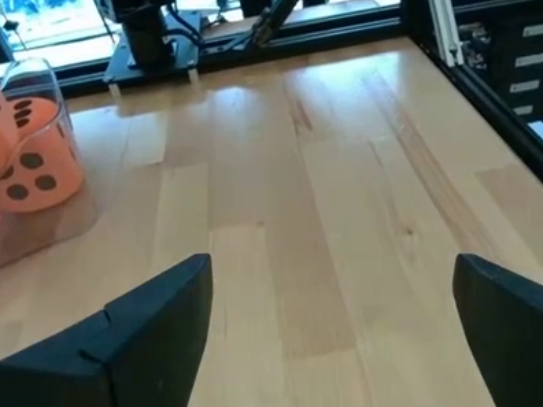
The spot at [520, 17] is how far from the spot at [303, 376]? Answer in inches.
Around 22.4 inches
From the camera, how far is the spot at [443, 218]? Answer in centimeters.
Around 34.9 centimeters
